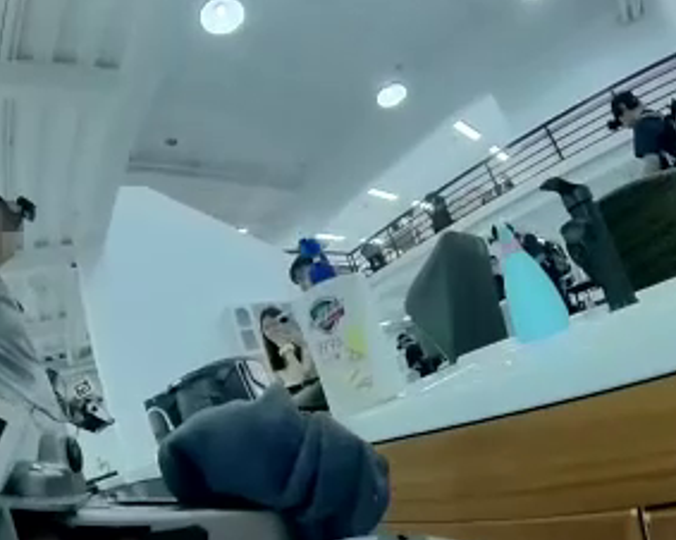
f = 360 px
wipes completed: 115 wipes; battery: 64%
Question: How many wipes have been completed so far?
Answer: 115 wipes have been completed.

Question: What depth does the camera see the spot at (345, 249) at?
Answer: 735 cm

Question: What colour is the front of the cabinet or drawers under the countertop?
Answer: Brown, like wood

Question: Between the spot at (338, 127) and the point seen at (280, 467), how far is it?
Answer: 642 cm

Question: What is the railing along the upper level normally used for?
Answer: It keeps people from falling off the raised level.

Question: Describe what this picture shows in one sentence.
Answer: A tilted view of a large indoor space shows a white countertop with bottles and other containers on it, a dark grey rounded object in front, and people in the background near a railed upper level.

